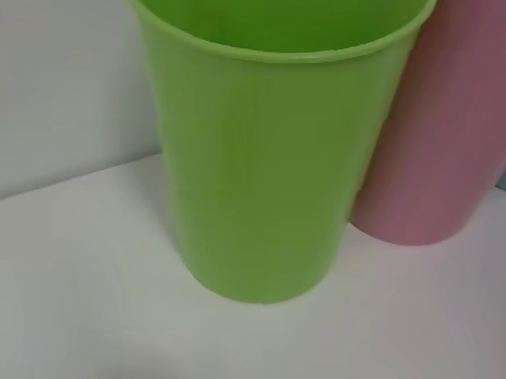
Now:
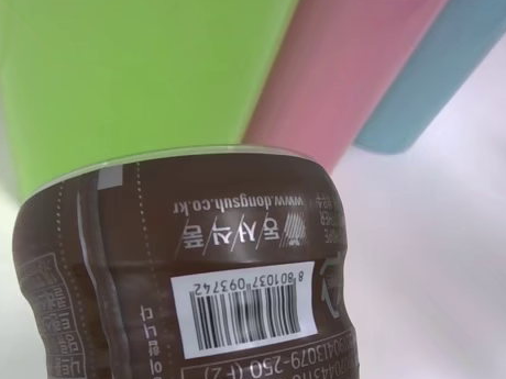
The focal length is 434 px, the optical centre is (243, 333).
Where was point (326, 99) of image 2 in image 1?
[442, 165]
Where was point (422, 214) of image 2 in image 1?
out of view
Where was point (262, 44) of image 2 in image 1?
[349, 144]
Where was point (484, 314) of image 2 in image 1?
out of view
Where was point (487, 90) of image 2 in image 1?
out of view
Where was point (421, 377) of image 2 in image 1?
out of view
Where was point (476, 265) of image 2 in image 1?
out of view
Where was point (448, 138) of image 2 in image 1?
out of view
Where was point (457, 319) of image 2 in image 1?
out of view
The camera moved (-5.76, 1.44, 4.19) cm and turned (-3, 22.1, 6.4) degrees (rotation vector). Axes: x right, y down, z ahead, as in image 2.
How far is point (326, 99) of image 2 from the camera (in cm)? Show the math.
Match in image 1: (442, 165)
Lens distortion: small
With the camera's turn undone = (442, 165) rotated by (3, -22.1, -6.4) degrees = (245, 143)
Shift in x = 245 - 326 = -81 px
Pixels from centre = 245 - 243 = 2 px
Depth = (focal length * move right - pixels from centre * move ahead) / shift = (434 * (-5.76) - 2 * 4.19) / (-81) = (-2499.84 - 8.38) / (-81) = -2508.22 / (-81) = 31.0 cm
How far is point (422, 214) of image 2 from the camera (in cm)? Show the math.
Match in image 1: out of view, so can't triangulate
Depth ~ 45.7 cm
